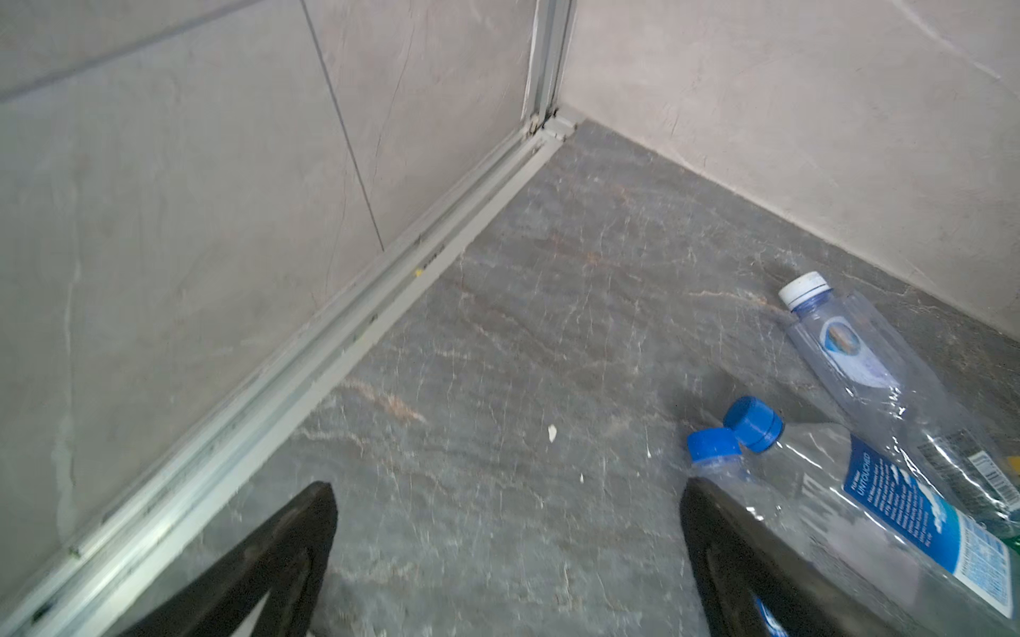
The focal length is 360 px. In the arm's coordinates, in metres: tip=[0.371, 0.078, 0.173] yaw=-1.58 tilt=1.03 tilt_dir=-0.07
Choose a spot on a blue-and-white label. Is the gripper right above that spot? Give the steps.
Blue-and-white label: at (908, 500)
Where the gripper would land: (483, 529)
Offset right in the picture ≈ 0.239 m
Offset up in the picture ≈ 0.009 m
Picture right, in the arm's axes = (cos(yaw), sin(yaw)) = (cos(-1.58), sin(-1.58)) = (-0.009, -1.000)
Picture up, in the arm's axes = (-sin(yaw), cos(yaw)) = (1.000, -0.009)
Move = offset right × picture right + offset up × picture up = 0.239 × (-0.009, -1.000) + 0.009 × (1.000, -0.009) = (0.007, -0.239) m
Goal = tip + move = (0.371, 0.078) + (0.007, -0.239) = (0.378, -0.161) m
Distance to move = √(0.007² + (-0.239)²) = 0.239 m
Lined up (within 0.02 m)? 0.239 ≥ 0.02, so no
